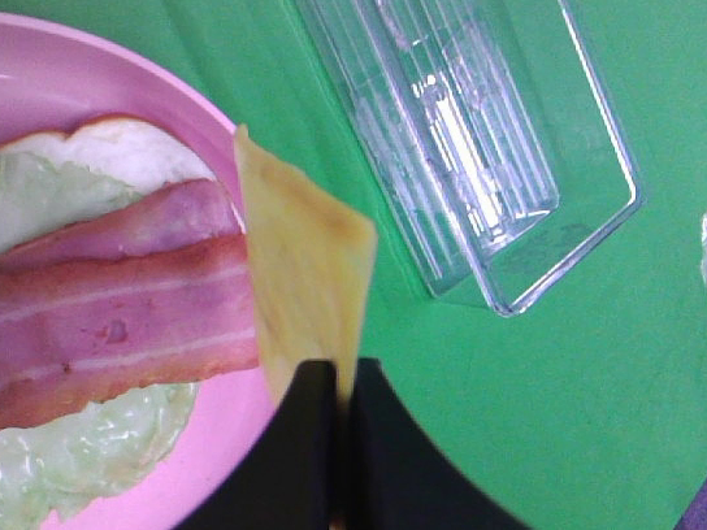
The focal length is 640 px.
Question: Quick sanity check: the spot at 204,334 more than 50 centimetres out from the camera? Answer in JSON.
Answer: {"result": false}

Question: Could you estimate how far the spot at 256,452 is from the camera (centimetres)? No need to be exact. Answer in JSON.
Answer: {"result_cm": 9}

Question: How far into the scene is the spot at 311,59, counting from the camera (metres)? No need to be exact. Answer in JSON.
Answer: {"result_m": 0.29}

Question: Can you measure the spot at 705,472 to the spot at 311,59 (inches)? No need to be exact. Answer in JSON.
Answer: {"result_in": 16}

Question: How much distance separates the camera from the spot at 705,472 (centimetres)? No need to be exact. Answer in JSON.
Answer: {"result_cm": 46}

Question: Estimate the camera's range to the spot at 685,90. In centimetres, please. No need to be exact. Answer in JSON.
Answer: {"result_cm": 49}

